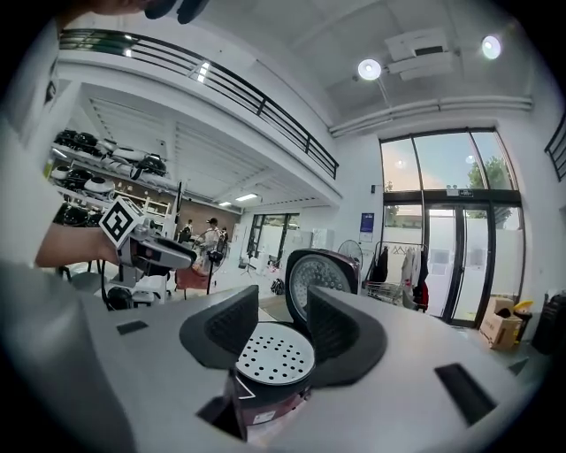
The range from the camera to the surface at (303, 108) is 295 cm.
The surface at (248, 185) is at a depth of 335 cm.
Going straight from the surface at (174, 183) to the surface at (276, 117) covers 228 cm.
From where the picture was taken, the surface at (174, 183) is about 125 cm away.
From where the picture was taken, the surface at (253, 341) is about 34 cm away.
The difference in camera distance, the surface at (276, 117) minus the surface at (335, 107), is -118 cm.
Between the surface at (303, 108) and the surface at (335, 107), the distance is 152 cm.
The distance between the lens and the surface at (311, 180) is 260 cm.
